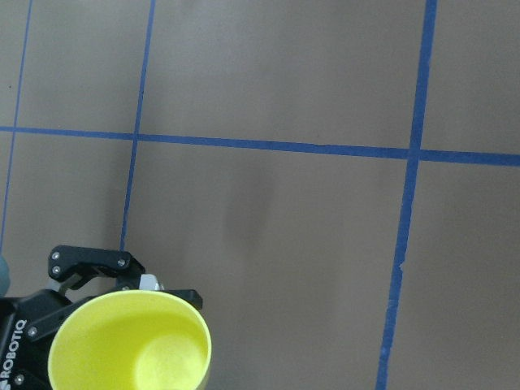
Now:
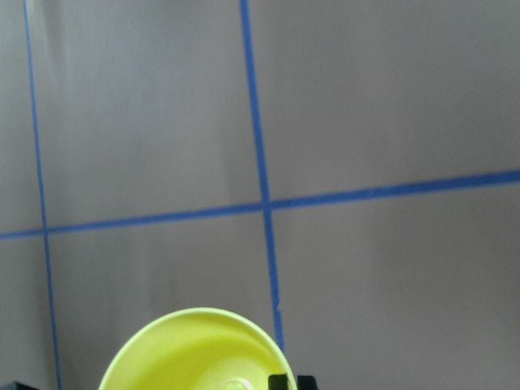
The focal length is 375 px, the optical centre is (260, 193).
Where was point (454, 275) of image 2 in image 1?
out of view
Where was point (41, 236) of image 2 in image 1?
[131, 140]
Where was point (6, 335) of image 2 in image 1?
[67, 233]
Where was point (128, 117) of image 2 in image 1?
[264, 30]
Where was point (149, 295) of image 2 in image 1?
[240, 223]
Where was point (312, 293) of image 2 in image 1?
[447, 261]
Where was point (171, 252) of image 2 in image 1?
[279, 183]
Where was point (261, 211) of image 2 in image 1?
[406, 158]
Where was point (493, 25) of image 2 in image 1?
out of view
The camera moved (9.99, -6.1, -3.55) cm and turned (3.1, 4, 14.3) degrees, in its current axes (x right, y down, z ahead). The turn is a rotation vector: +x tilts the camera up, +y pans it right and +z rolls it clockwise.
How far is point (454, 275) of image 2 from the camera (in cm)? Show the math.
Match in image 1: out of view, so can't triangulate
Depth by eye ≈ 30.9 cm
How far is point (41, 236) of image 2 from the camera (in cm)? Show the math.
Match in image 1: (131, 140)
Lens distortion: small
Corrected for the turn = (131, 140) rotated by (-3.1, -4, -14.3) degrees = (95, 197)
Disparity in x = 95 - 41 = 54 px
Pixels from centre = 95 - 260 = -165 px
Depth = (focal length · move right - pixels from centre · move ahead) / disparity = (375 · 9.99 - (-165) · (-3.55)) / 54 = (3746.25 - 585.75) / 54 = 3160.5 / 54 = 58.5 cm
